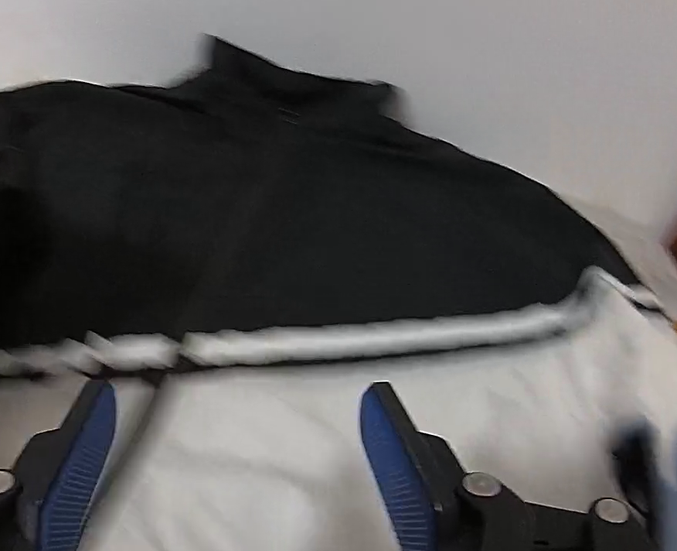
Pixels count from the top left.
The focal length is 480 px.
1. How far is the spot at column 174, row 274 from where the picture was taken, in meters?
That's 0.312 m.
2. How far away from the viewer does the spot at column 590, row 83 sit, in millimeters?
I'd say 427 mm.
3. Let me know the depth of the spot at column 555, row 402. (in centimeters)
Looks like 30.7 cm.
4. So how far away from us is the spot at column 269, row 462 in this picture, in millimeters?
223 mm, roughly.
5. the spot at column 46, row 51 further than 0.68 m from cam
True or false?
false
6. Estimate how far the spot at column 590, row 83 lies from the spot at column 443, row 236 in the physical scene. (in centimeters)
approx 25.2 cm
